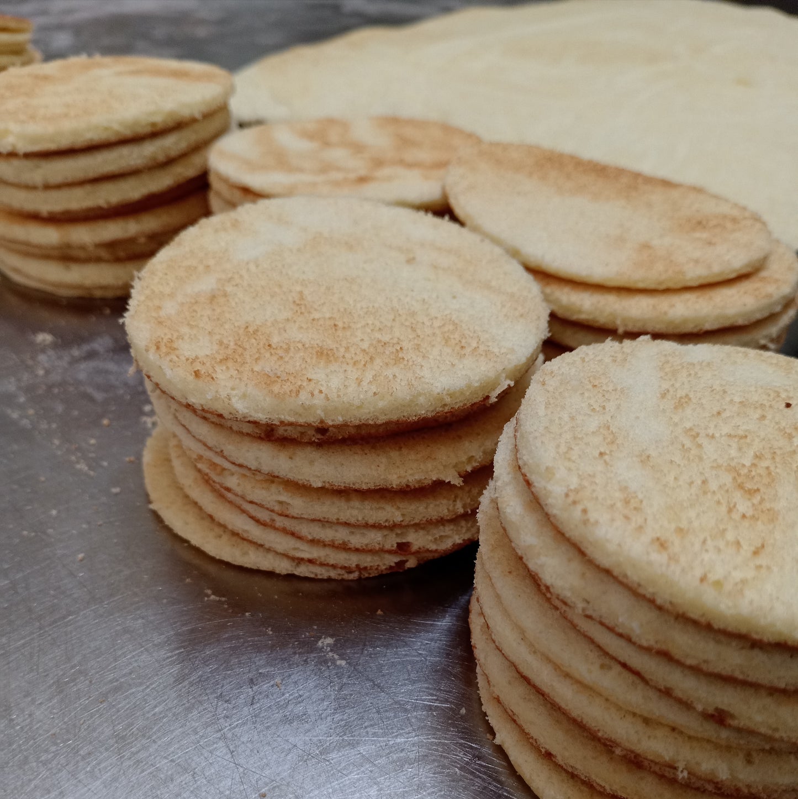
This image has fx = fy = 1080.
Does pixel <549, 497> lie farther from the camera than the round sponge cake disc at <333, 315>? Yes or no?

no

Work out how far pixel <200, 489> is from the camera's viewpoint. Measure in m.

About 0.250 m from the camera.

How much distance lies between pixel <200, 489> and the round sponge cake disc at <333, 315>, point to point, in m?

The distance is about 0.054 m.

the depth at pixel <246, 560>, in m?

Close to 0.243 m.

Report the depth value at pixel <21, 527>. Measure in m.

0.254 m, roughly.

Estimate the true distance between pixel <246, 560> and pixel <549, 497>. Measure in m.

They're about 0.087 m apart.

